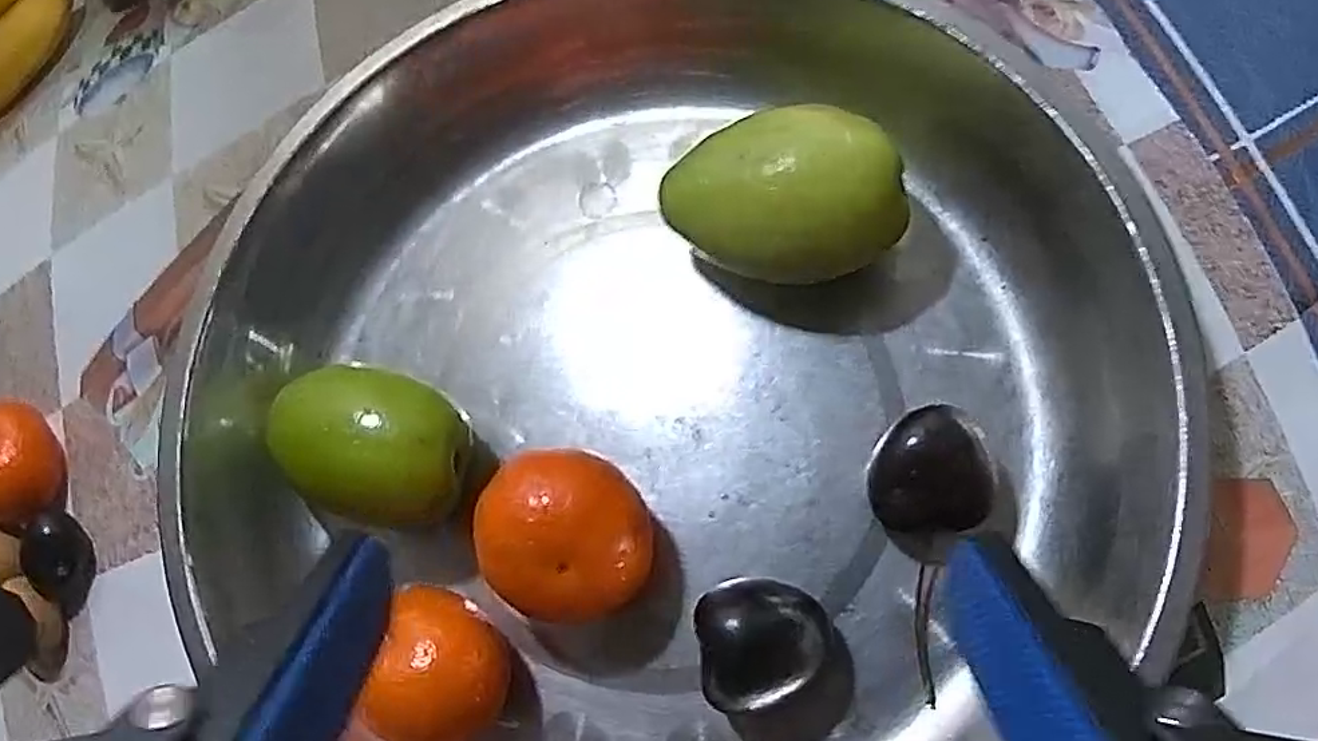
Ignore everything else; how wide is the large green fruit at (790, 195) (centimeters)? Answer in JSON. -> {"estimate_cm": 5.2}
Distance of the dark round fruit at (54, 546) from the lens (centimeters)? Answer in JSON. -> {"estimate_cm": 19.4}
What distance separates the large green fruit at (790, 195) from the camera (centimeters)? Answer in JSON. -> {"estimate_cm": 16.5}
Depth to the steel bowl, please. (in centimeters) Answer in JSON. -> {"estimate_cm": 21.4}
